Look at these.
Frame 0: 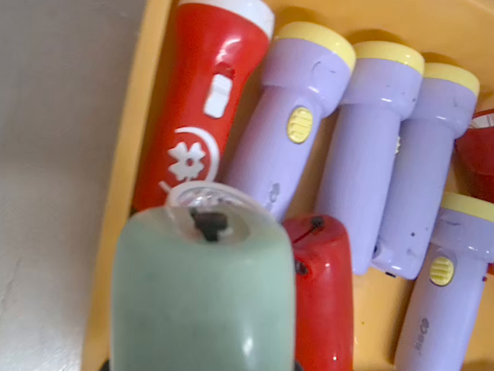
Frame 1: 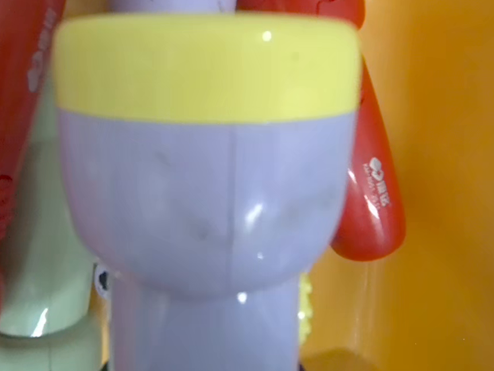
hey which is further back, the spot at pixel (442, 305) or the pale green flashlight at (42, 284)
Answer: The spot at pixel (442, 305).
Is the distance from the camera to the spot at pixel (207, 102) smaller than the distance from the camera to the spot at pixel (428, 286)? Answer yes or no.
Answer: Yes.
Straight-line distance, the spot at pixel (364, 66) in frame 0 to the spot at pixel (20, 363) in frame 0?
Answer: 23.0 cm.
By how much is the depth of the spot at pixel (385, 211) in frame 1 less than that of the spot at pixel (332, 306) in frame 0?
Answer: 2.8 cm.
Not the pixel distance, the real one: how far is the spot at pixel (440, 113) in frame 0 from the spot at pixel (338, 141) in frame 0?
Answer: 6.4 cm.
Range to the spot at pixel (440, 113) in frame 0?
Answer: 24.2 cm.
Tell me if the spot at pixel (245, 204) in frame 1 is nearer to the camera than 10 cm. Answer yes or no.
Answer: Yes.
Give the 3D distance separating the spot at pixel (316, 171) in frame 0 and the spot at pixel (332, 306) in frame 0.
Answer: 8.4 cm.
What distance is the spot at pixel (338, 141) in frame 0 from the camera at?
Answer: 23.3 cm.
